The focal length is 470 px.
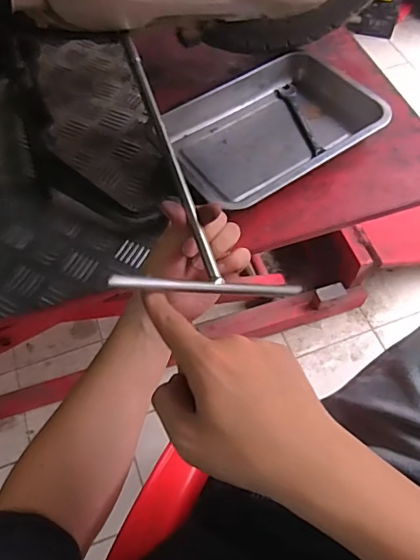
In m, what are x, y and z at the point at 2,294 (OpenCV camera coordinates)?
(-0.254, 0.018, 0.567)

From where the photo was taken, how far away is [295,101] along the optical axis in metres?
0.744

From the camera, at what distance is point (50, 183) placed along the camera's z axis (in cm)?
63.7

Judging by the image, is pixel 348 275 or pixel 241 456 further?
pixel 348 275

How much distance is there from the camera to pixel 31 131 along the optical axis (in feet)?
1.913

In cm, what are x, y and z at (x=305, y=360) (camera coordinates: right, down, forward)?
(21.7, 18.3, 107.2)

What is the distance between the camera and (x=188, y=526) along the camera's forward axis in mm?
402

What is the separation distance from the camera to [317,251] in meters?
1.096

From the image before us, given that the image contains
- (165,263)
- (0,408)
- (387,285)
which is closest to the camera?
(165,263)

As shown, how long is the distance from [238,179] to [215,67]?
24.2 cm

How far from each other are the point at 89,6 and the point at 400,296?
3.266 ft

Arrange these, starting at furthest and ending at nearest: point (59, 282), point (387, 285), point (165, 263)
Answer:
1. point (387, 285)
2. point (59, 282)
3. point (165, 263)

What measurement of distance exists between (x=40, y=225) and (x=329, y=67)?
1.611 feet

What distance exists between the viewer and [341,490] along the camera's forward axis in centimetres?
25.8

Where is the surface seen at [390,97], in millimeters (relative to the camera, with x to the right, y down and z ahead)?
(285, -289, 751)

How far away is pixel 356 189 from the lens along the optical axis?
64.9 centimetres

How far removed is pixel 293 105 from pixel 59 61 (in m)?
0.406

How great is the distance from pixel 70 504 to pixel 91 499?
0.018m

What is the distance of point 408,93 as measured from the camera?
157.5 cm

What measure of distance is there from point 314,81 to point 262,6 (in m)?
0.277

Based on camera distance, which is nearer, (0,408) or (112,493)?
(112,493)

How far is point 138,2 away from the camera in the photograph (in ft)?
1.461

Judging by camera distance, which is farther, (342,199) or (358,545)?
(342,199)
